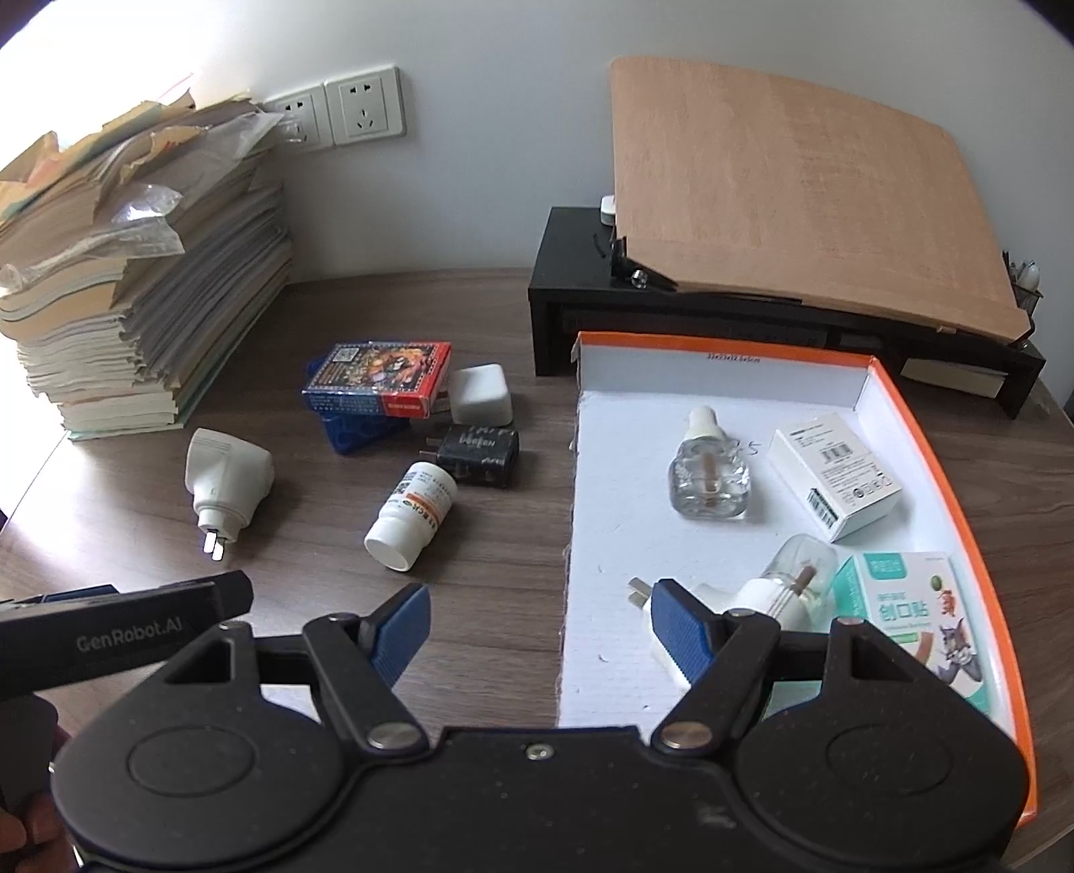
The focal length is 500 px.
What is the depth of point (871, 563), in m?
0.211
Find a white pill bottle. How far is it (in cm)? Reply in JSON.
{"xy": [411, 516], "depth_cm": 25.5}
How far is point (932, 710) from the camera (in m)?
0.049
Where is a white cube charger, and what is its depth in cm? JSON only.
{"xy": [479, 394], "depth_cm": 32.6}
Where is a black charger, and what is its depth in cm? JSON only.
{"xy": [478, 453], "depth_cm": 29.5}
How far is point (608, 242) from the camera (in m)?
0.380
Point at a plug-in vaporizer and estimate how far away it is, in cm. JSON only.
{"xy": [758, 584], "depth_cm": 19.5}
